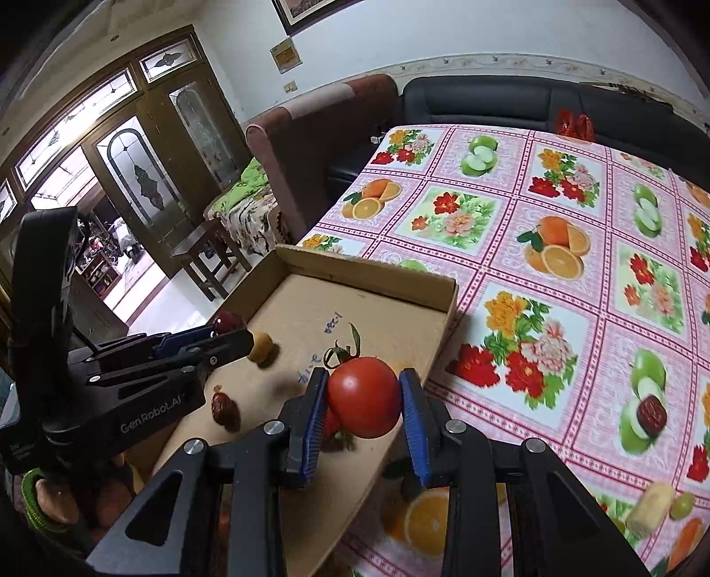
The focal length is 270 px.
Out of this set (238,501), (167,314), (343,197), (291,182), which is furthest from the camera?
(167,314)

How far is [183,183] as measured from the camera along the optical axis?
2227mm

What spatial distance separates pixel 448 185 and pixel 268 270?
246 mm

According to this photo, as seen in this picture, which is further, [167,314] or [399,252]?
[167,314]

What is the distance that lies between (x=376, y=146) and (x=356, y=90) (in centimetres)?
37.1

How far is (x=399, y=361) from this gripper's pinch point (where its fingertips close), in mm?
78

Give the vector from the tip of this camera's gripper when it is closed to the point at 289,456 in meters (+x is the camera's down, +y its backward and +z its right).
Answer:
(0.005, 0.064, -0.021)

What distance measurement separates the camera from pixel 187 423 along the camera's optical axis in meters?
0.211

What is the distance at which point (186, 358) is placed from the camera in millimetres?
113

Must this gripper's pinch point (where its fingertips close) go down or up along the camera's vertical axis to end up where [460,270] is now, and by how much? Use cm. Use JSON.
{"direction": "up", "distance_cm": 6.9}

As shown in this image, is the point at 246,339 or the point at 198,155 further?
the point at 198,155

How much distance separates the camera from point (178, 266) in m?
2.498

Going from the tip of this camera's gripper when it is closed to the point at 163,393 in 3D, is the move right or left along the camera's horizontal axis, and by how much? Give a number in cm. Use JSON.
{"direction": "left", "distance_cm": 7.9}

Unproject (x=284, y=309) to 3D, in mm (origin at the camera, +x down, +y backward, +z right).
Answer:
(3, -275, -80)

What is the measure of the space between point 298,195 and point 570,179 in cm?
120.0

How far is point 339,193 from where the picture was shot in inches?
50.24

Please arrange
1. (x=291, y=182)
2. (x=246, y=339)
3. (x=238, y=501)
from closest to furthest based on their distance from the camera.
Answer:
(x=238, y=501) → (x=246, y=339) → (x=291, y=182)

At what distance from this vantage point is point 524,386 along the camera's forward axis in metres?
0.162

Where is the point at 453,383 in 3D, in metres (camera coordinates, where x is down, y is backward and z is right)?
(0.056, -0.183, 0.066)

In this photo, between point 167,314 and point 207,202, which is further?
point 207,202

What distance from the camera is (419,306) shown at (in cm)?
23.1

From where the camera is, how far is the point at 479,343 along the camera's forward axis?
0.641ft

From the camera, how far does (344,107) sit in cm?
113.2

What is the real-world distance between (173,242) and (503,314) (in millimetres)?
3152

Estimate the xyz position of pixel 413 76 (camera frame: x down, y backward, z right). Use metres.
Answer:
(-1.413, -1.217, 0.318)

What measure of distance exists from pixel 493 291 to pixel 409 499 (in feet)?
0.584

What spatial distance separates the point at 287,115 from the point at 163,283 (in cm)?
245.8
